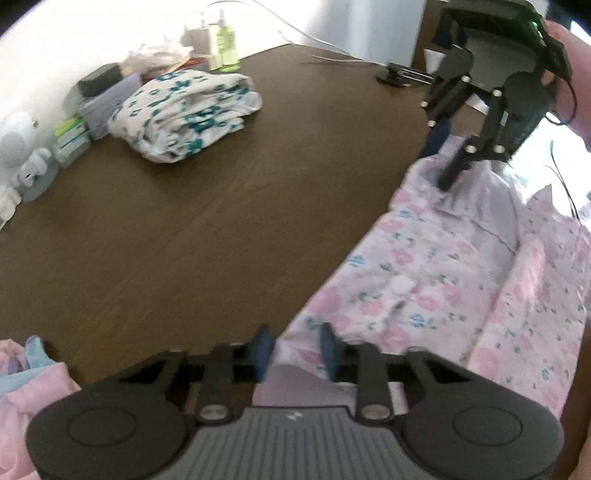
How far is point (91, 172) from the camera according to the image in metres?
0.254

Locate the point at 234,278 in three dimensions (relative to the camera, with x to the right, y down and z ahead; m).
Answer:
(-0.042, 0.007, 0.186)

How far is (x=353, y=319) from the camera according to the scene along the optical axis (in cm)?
16.3

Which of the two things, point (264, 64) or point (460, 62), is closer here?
point (460, 62)

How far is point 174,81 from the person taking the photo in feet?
0.788

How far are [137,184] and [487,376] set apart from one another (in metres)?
0.345

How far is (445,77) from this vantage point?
0.189 meters

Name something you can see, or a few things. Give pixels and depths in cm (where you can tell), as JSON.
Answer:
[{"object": "white figurine", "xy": [22, 148]}, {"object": "dark wooden table", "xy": [222, 207], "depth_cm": 21.7}, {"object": "green bottle", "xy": [226, 43], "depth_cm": 32.8}, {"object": "pink floral garment", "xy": [436, 284], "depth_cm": 17.5}]

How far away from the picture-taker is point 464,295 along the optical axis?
6.75 inches

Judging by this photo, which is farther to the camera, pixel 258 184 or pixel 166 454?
pixel 258 184

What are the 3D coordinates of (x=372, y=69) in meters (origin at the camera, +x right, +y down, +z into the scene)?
(0.132, -0.346, 0.375)

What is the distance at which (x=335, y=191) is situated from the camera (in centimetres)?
22.4

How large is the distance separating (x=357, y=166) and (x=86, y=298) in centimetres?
26.6

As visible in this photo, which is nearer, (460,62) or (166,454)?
(166,454)

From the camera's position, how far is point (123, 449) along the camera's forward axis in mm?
40

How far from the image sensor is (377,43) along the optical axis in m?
0.775

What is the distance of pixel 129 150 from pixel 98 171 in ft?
0.153

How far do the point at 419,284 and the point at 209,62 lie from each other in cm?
46.5
